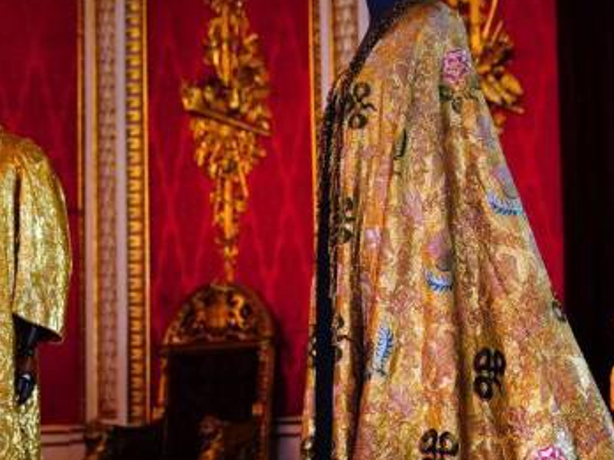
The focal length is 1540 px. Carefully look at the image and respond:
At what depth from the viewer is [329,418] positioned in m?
2.78

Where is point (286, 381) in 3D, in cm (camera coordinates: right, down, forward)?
(-10, 73, 742)

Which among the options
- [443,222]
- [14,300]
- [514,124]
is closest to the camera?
[443,222]

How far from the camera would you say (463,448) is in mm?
2672

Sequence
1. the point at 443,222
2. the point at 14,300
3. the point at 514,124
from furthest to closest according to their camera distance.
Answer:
1. the point at 514,124
2. the point at 14,300
3. the point at 443,222

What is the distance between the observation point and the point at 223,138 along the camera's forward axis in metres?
7.79

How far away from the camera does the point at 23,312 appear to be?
3758mm

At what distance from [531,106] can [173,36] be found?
2018mm

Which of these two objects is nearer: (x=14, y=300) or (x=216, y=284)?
(x=14, y=300)

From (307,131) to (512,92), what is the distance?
3.48 feet

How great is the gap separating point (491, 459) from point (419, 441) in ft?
0.42

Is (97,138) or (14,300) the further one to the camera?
(97,138)

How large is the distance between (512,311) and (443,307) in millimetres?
121

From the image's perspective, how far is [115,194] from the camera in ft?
26.2

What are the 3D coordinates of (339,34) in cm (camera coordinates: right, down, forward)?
(16, -95, 751)

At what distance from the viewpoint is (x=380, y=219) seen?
110 inches

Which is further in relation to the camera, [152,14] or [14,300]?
[152,14]

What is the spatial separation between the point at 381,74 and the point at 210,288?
4883mm

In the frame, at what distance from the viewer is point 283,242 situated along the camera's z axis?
25.0ft

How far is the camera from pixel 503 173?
2.81 meters

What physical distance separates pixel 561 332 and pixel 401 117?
19.3 inches

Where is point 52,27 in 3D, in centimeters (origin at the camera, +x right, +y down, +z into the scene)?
(-135, -107, 813)

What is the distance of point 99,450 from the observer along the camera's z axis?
288 inches
